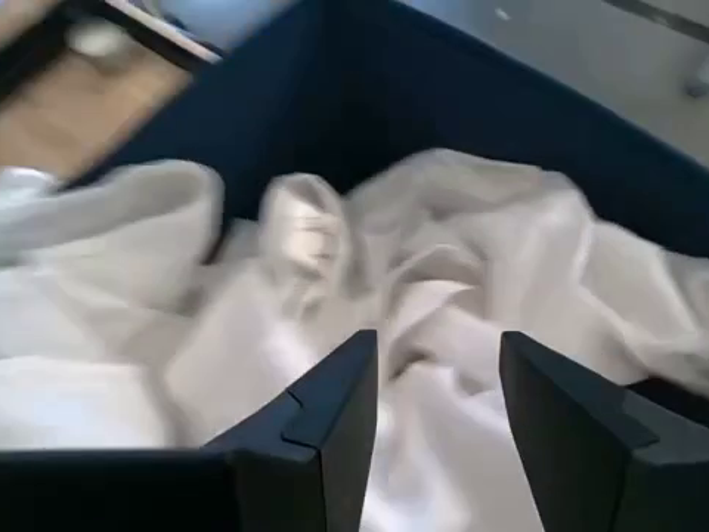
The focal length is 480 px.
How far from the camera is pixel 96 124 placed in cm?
62.0

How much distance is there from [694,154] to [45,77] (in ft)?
5.241

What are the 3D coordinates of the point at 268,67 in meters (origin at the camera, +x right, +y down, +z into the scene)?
(-0.050, -0.116, 0.284)

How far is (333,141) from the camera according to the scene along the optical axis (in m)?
0.359

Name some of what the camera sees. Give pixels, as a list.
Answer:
- bin (566, 121)

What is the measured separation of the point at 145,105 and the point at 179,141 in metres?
0.407

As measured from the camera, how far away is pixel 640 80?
4.903 ft

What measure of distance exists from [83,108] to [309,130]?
445 mm

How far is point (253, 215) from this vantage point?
1.125ft

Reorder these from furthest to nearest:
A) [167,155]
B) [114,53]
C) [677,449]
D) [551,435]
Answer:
1. [114,53]
2. [167,155]
3. [551,435]
4. [677,449]

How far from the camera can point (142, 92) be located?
633 millimetres

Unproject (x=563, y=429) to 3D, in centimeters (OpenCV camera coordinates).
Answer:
(3.3, 2.5, 7.2)

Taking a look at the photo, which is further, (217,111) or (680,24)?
(680,24)

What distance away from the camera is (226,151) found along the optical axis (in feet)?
0.979

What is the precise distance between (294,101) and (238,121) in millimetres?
42

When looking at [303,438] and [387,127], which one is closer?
[303,438]

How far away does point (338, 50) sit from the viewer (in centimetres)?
30.2

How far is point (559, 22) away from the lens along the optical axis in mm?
1643
